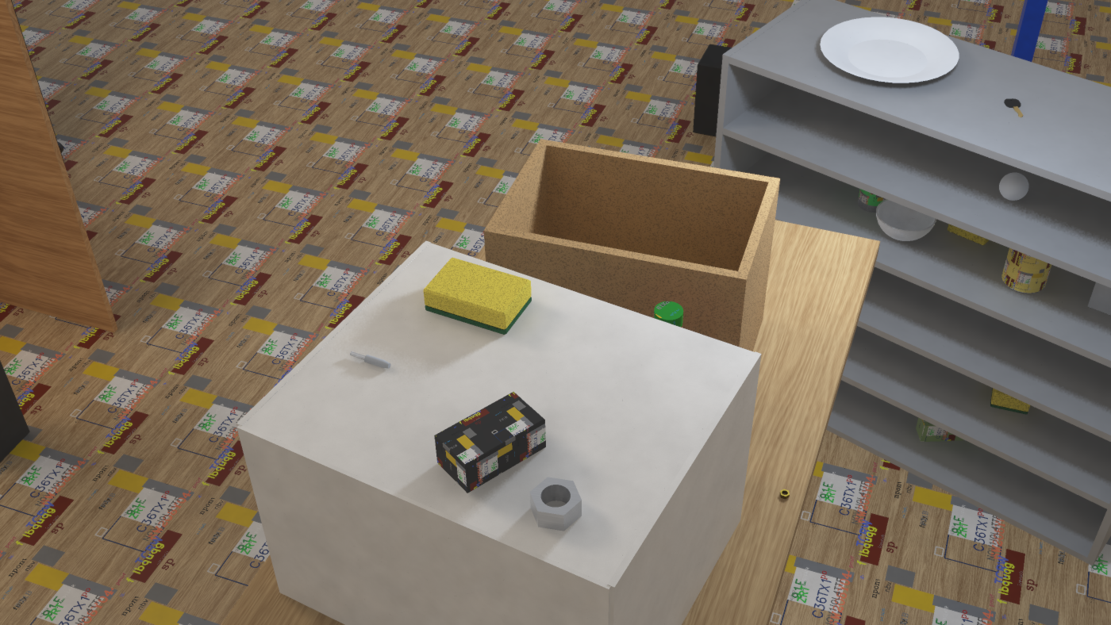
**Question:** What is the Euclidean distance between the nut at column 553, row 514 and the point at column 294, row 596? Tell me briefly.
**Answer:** 0.39 meters

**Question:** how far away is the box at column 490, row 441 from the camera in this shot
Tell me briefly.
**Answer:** Around 1.06 meters.

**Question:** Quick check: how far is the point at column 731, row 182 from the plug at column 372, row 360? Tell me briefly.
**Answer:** About 0.52 meters, straight-line.

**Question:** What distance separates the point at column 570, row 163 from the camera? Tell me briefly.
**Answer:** Roughly 1.53 meters from the viewpoint.

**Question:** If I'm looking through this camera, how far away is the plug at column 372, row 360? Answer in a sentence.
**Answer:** The camera is 1.18 meters from the plug at column 372, row 360.

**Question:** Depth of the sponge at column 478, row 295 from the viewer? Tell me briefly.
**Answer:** Roughly 1.22 meters.

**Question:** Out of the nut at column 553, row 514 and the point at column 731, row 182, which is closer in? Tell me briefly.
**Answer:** the nut at column 553, row 514

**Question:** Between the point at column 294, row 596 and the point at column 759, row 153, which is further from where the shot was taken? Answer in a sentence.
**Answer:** It's the point at column 759, row 153.

